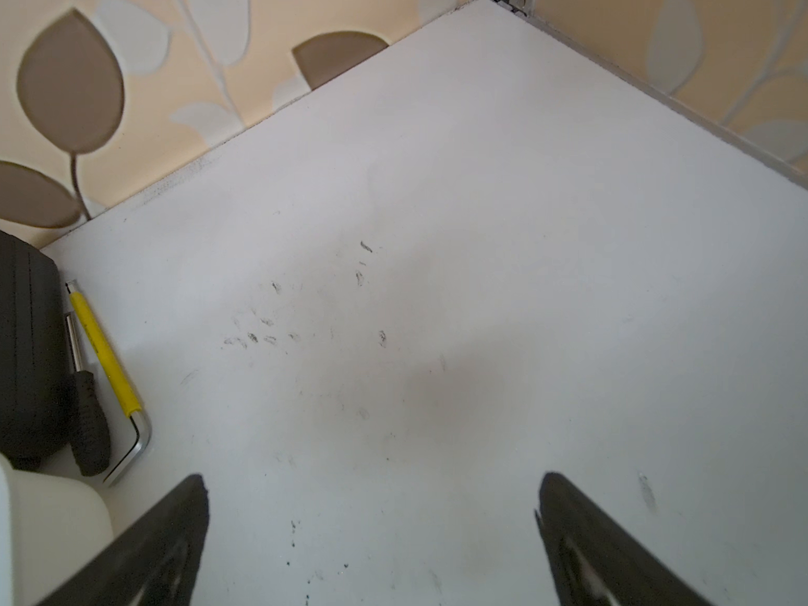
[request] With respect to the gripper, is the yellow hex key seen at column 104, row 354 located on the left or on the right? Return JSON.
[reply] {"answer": "left"}
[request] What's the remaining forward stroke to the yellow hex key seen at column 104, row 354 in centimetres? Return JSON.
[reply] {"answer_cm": 14.8}
